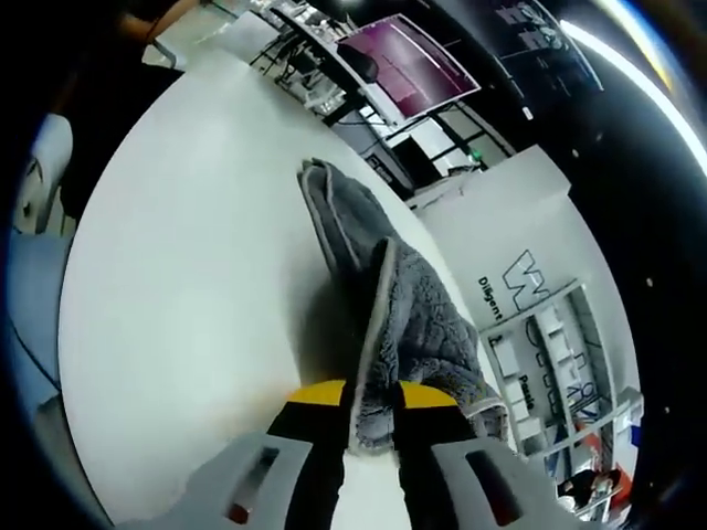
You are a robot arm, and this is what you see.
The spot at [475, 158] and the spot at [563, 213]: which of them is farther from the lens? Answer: spot at [475, 158]
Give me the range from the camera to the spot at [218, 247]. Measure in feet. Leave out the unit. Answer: 0.3
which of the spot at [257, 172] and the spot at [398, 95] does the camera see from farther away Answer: spot at [398, 95]
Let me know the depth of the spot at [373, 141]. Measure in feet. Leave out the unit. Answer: 6.4
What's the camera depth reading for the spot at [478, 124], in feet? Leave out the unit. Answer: 10.4
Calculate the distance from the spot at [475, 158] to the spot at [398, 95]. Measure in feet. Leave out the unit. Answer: 11.6
